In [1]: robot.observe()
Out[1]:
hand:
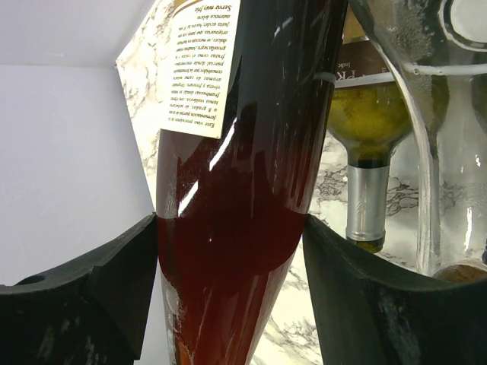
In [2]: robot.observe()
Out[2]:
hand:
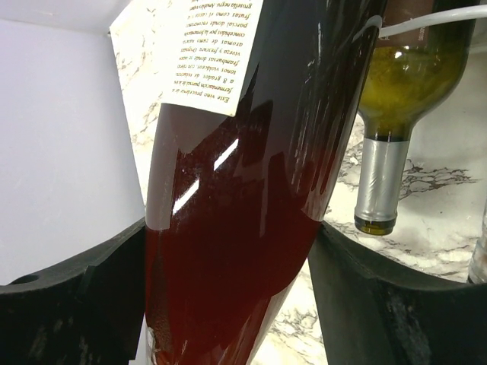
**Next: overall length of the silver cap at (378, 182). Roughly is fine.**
around 55mm

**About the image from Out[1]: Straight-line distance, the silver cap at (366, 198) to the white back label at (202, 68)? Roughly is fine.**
around 160mm

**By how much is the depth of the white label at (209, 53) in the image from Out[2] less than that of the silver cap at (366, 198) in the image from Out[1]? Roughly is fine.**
139mm

